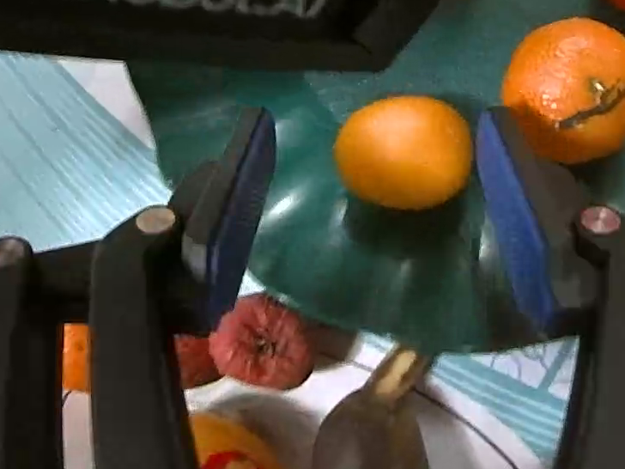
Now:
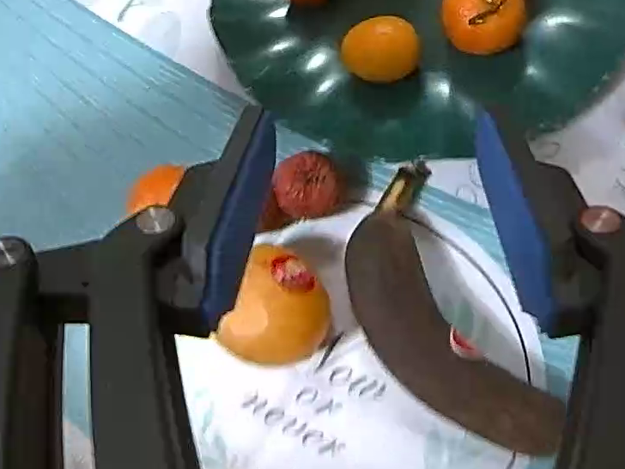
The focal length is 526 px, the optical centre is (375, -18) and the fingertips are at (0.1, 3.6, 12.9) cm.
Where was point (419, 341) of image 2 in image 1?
out of view
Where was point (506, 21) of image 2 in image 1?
[619, 124]
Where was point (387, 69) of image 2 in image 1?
[411, 192]
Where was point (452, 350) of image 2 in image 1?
out of view
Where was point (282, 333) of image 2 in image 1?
out of view
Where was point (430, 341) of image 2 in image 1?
out of view
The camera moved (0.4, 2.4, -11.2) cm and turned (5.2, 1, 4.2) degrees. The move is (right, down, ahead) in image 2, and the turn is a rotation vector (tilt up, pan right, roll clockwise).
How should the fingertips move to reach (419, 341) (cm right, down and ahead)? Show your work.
In image 1: out of view, so can't triangulate
Estimated depth: about 16.6 cm
Right of the camera: about 1.7 cm
Down from the camera: about 13.7 cm
From the fingertips = (right, down, depth) - fingertips = (1.7, 13.7, 16.6) - (0.1, 3.6, 12.9) = (1.6, 10.1, 3.7) cm
Would closing now pinch that exact spot? no
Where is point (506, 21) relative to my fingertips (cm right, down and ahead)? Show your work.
In image 1: (619, 124)
Lens distortion: significant, but it mostly cancels in the depth
With the camera's turn undone = (619, 124) rotated by (-5.2, -1, -4.2) degrees = (626, 157)
Parallax in y = 157 - 21 = 136 px
Pixels from centre = 157 - (-18) = 175 px
Depth = (focal length * move down - pixels from centre * move ahead) / parallax = (526 * 2.4 - 175 * (-11.2)) / 136 = (1262.4 - (-1960)) / 136 = 3222.4 / 136 = 23.7 cm
Right of the camera = (x - centre x) * depth / focal length = (506 - 375) * 23.7 / 526 = 5.9 cm
Down from the camera = (y - centre y) * depth / focal length = (21 - (-18)) * 23.7 / 526 = 1.8 cm
From the fingertips = (right, down, depth) - fingertips = (5.9, 1.8, 23.7) - (0.1, 3.6, 12.9) = (5.8, -1.8, 10.8) cm
Would closing now pinch that exact spot? no
